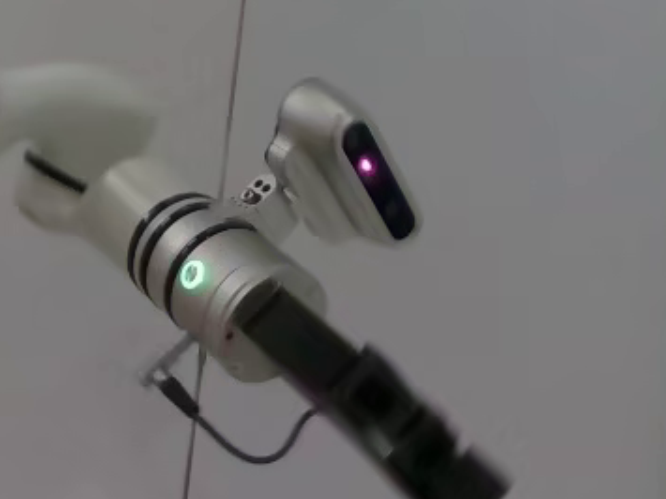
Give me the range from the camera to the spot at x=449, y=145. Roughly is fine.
Around 78 centimeters.
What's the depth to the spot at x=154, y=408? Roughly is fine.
Somewhere near 74 centimeters.
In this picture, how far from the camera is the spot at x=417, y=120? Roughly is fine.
The spot at x=417, y=120 sits about 78 centimeters away.
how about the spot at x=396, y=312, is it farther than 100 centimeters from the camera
no
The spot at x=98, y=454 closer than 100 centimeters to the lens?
yes
